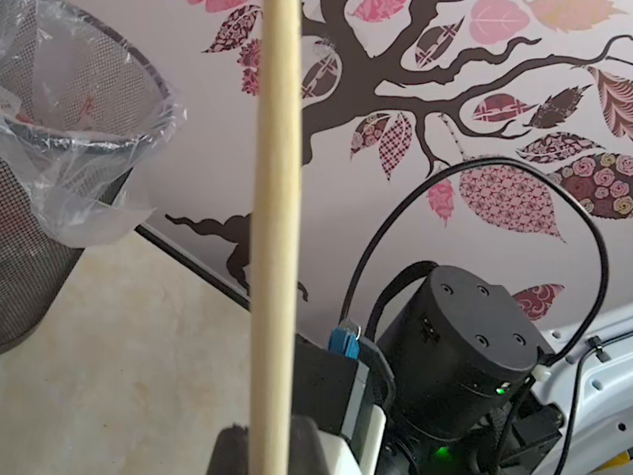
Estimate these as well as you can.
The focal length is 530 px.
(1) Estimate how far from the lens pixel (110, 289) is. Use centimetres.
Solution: 64.9cm
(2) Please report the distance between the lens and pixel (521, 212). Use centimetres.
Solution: 76.8cm
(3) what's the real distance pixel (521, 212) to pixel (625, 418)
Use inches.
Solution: 13.3in
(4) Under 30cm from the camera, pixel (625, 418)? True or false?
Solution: false
